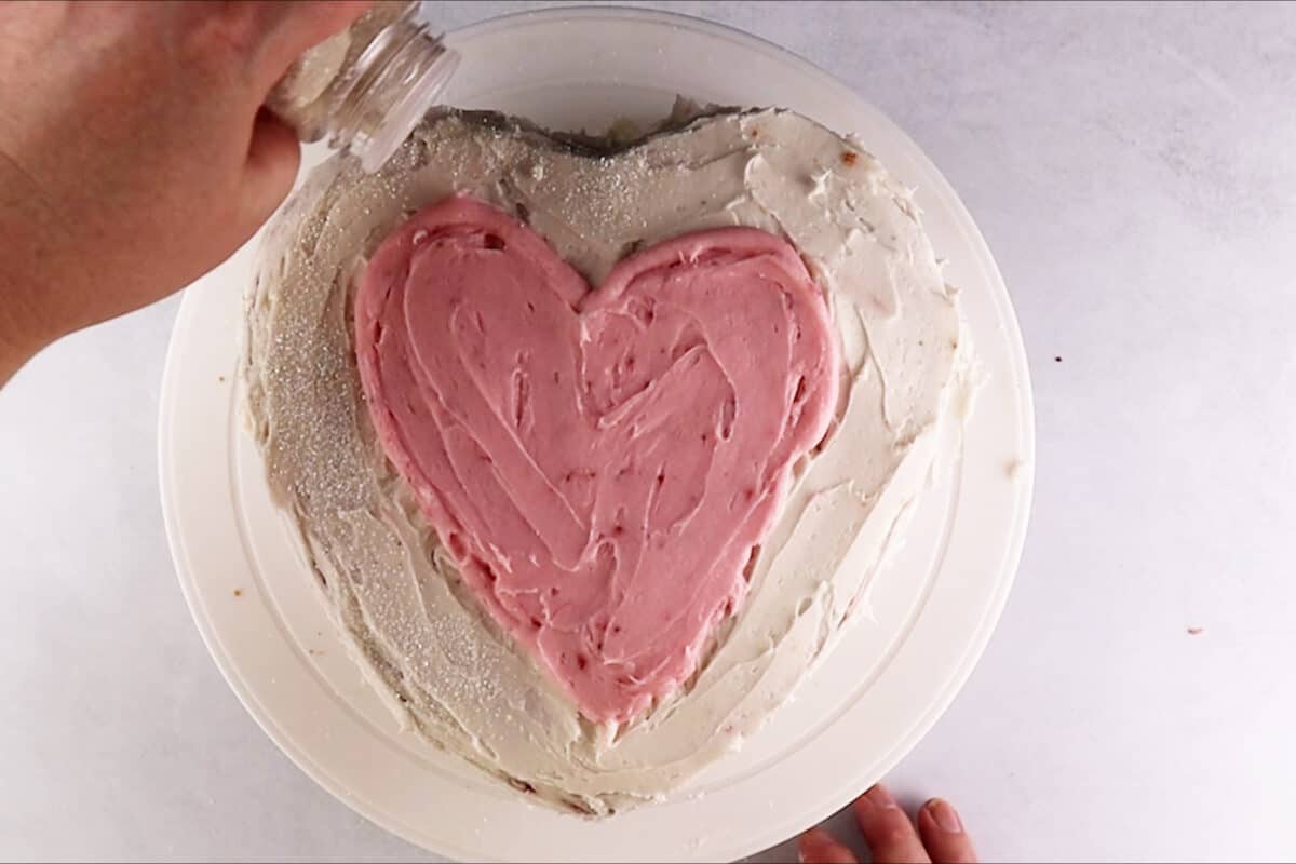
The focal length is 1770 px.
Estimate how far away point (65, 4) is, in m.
0.45
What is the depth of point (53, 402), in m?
0.65
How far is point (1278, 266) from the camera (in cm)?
65.6
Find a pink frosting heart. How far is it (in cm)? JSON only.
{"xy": [596, 429], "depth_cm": 55.8}
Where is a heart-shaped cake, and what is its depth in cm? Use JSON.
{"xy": [596, 427], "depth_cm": 55.8}
